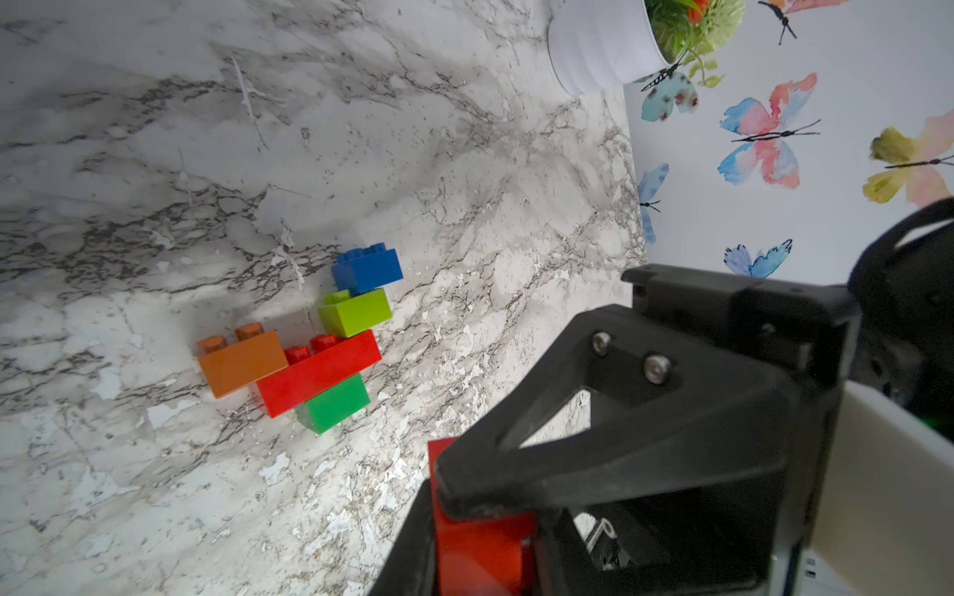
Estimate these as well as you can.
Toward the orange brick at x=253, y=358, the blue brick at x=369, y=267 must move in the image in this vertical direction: down.
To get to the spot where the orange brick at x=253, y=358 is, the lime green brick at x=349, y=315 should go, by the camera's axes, 1.3 inches left, 0.7 inches down and 1.3 inches back.
